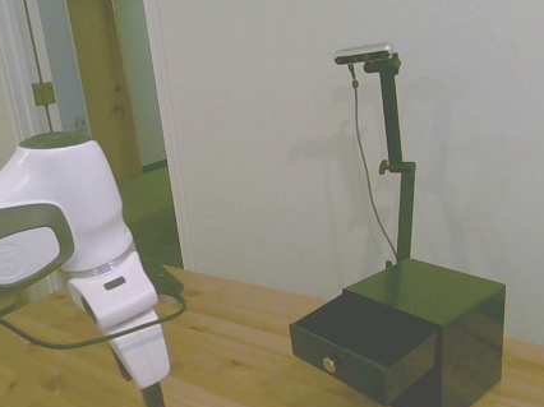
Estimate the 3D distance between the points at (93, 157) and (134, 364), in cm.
20.5
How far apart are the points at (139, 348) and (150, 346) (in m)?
0.011
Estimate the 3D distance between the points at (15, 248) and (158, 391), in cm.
24.7
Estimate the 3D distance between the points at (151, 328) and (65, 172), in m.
0.173
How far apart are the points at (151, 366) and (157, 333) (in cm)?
3.4
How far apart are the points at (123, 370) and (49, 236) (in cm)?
28.0
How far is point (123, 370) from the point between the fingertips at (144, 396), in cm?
4.6
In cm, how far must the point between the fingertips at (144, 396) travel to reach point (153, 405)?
6.0
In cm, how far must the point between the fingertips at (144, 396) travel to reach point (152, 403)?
6.2
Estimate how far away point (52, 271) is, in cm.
47.2
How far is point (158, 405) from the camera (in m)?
0.586
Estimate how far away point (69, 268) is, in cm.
51.8
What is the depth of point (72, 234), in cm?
47.5
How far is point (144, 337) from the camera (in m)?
0.496
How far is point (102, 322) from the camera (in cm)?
48.0
